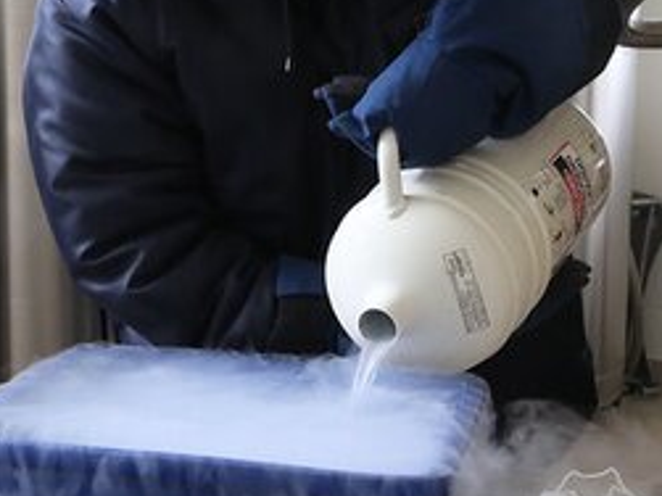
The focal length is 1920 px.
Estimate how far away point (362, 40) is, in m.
3.080
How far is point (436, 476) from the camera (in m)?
2.202
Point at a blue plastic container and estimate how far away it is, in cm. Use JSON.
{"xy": [212, 473], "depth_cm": 226.3}
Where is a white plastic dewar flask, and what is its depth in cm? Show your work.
Position in the image: (465, 241)
Endpoints: (346, 333), (602, 138)
Size in pixels = sqrt((602 - 346)**2 + (333 - 138)**2) = 322 px
True size ~ 41.5 cm
Depth = focal length * true size / size in pixels = 1920 * 41.5 / 322 = 247.5 cm
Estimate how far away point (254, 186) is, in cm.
310.5
